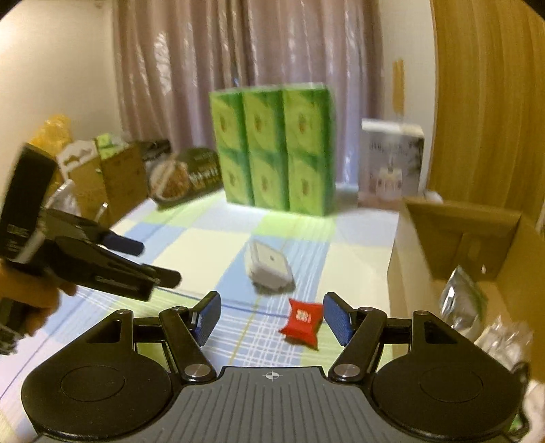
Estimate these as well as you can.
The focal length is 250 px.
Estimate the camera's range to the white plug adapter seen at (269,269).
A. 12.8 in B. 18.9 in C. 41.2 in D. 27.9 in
A
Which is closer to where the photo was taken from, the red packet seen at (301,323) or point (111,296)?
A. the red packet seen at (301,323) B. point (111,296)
A
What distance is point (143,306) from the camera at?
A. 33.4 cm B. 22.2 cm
A
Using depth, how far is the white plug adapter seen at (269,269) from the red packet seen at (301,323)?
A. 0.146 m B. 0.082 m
B
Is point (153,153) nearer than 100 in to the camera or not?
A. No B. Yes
B
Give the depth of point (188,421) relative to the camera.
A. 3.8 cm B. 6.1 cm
A
